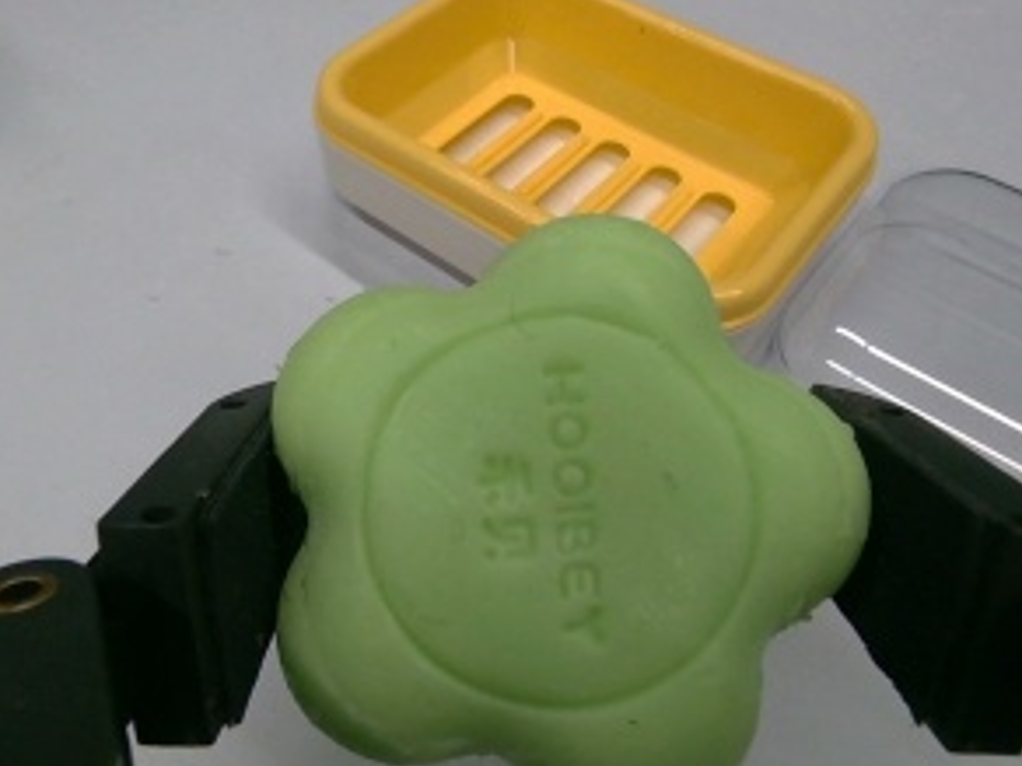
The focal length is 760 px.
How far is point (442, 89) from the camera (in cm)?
22.9
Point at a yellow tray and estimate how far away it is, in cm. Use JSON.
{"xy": [530, 103], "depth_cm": 23.5}
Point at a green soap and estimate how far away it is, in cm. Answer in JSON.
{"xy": [582, 487], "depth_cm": 6.8}
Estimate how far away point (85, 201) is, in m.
0.225
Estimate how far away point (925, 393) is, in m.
0.188
